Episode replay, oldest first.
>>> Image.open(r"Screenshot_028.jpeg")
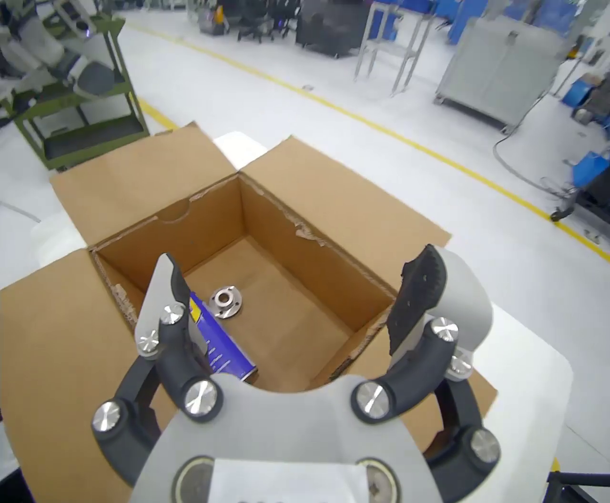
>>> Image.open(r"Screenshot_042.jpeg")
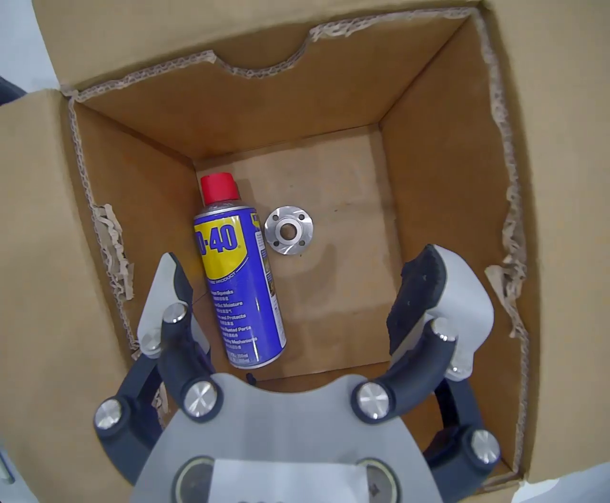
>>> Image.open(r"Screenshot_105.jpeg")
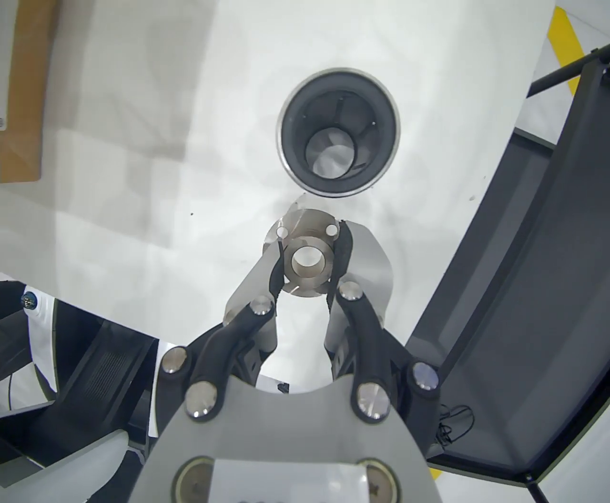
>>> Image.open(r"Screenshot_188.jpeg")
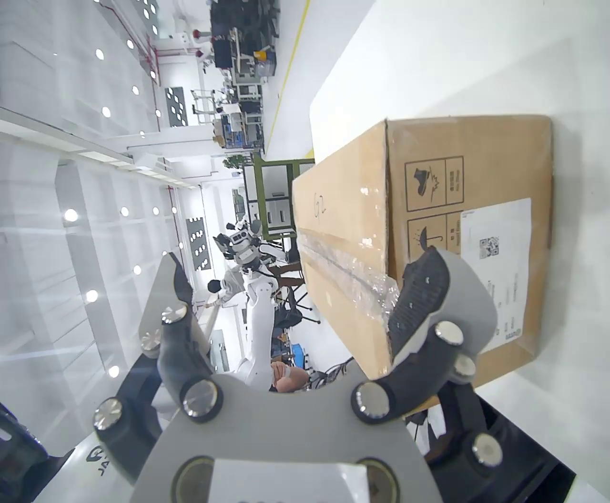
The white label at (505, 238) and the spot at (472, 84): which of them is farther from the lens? The spot at (472, 84).
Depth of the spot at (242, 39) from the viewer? Approx. 143.6 inches.
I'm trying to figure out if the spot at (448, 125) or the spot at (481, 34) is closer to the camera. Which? The spot at (448, 125).
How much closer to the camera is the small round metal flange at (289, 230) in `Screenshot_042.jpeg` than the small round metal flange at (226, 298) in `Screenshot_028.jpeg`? 5.1 inches.
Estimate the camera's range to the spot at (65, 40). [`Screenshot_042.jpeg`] Approx. 4.0 inches.
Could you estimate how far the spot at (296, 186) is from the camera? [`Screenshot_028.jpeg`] Approx. 13.2 inches.
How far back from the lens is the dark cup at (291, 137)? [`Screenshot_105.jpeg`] Approx. 3.9 inches.
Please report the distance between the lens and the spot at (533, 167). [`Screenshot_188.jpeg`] Approx. 6.1 inches.
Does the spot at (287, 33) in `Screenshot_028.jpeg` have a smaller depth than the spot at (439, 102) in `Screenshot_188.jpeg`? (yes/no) No.
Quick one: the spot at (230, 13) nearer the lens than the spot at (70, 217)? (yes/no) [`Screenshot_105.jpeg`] Yes.
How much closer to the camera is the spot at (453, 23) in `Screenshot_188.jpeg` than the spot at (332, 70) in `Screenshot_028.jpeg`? 111.3 inches.
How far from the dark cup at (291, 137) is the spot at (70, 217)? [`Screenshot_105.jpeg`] Approx. 9.0 inches.
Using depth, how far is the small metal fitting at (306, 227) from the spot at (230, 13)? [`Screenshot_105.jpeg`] Approx. 6.3 inches.
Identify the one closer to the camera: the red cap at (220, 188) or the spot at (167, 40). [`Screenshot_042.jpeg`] The spot at (167, 40).
